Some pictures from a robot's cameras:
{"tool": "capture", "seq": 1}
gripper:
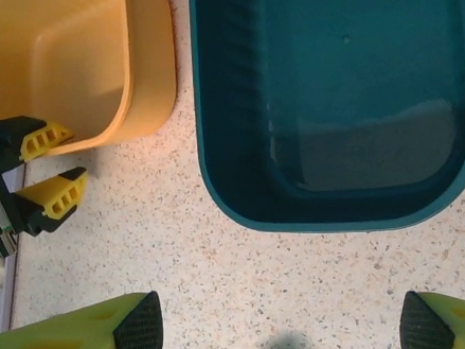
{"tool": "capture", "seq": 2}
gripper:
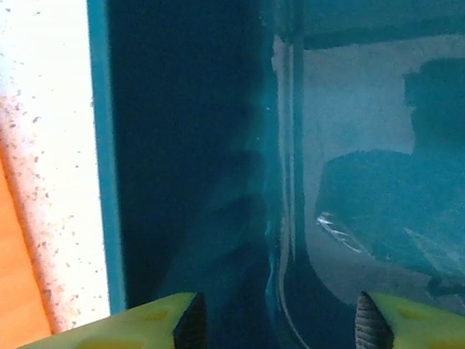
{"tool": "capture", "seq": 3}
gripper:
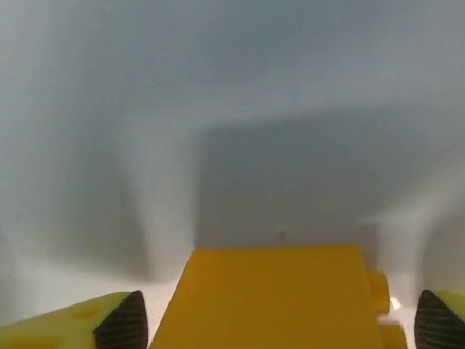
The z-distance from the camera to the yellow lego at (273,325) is 7 centimeters.
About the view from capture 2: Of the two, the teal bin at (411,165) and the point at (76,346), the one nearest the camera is the point at (76,346).
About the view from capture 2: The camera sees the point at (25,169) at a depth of 20 centimeters.
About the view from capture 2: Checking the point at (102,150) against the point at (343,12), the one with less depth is the point at (102,150).
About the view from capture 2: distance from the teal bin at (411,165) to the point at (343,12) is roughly 5 centimeters
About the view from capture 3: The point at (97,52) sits 9 centimeters from the camera.
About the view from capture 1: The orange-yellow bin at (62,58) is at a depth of 46 centimeters.
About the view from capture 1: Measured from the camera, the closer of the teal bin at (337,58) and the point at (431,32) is the point at (431,32).
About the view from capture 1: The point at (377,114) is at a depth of 26 centimeters.
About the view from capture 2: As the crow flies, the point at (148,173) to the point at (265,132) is 5 centimeters.
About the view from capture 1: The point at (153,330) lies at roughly 9 centimeters from the camera.
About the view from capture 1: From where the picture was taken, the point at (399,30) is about 25 centimeters away.
